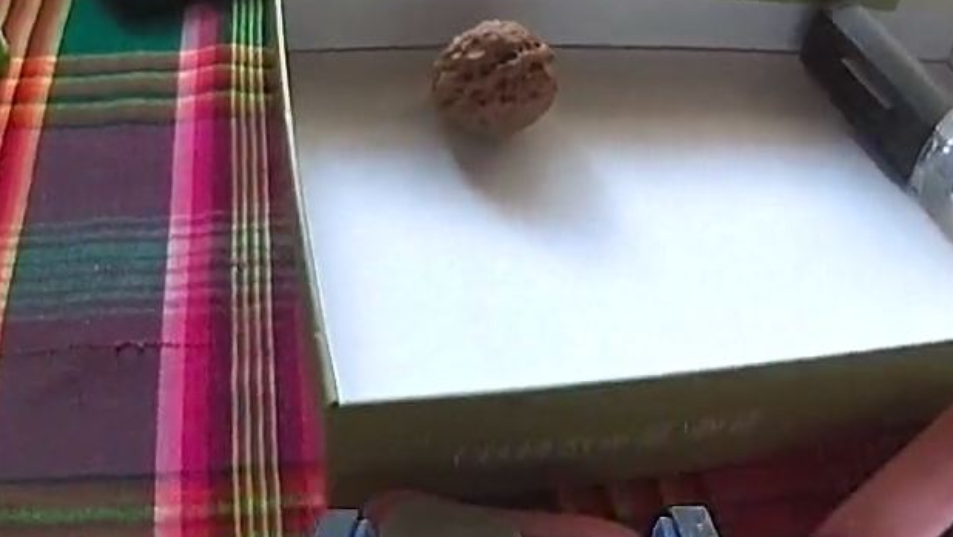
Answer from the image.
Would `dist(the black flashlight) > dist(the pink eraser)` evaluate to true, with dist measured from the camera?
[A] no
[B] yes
[B]
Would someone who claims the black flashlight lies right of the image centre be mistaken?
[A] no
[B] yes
[A]
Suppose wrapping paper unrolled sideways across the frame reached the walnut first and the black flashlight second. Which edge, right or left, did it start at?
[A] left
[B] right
[A]
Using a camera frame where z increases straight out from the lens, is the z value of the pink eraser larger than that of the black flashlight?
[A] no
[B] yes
[A]
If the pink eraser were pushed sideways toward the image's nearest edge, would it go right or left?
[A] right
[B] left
[A]
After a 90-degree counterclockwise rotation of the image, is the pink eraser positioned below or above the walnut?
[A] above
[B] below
[A]
